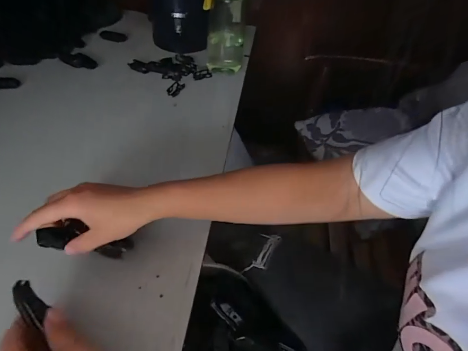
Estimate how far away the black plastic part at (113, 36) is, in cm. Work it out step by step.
Opposite edges: (99, 33), (127, 39)
Real span ≈ 7.1 cm
Span in the image = √((127 - 99)² + (39 - 33)²) = 29 px
Focal length ≈ 310 px
Depth = focal length · real span / span in the image = 310 · 7.1 / 29 = 75.9 cm
